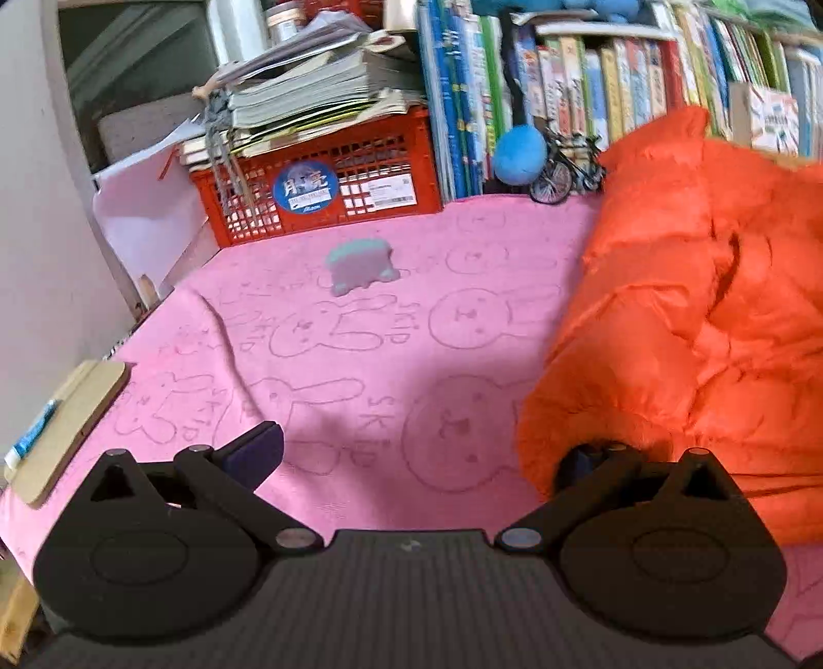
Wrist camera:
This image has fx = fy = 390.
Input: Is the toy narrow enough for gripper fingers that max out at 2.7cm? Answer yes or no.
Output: No
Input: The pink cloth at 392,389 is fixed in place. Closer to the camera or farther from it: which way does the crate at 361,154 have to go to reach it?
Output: Closer
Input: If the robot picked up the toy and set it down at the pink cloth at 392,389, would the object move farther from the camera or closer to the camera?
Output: Closer
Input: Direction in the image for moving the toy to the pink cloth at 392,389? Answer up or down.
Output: Down
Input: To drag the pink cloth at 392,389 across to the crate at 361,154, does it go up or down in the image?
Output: Up
